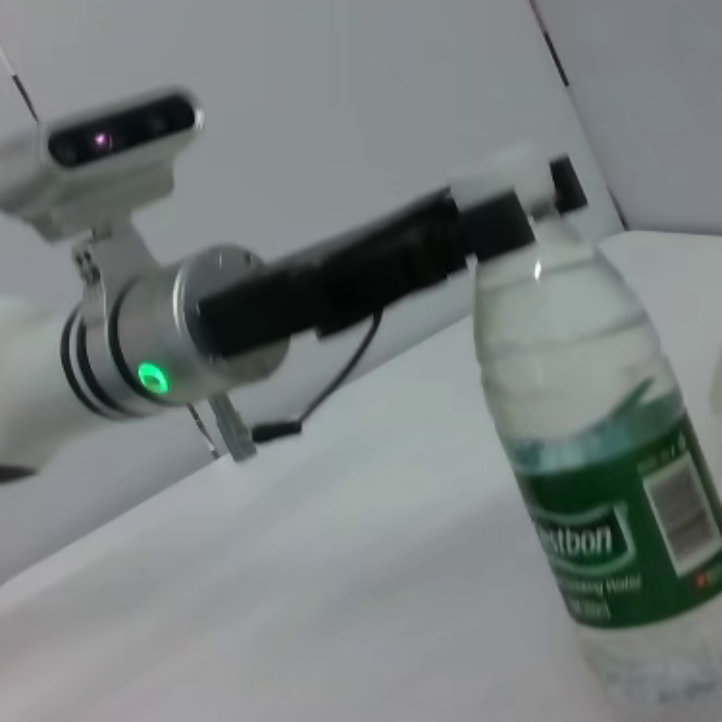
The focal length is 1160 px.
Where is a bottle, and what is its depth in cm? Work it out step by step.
Location: (580, 384)
Edge pixels: (516, 476), (685, 412)
Size in the image = √((685 − 516)² + (476 − 412)²) = 181 px
Real size ≈ 6.0 cm
Depth = focal length × real size ÷ size in the image = 1160 × 6.0 ÷ 181 = 38.5 cm
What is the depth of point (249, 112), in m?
0.92
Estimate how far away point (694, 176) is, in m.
0.89
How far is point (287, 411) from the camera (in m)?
0.96
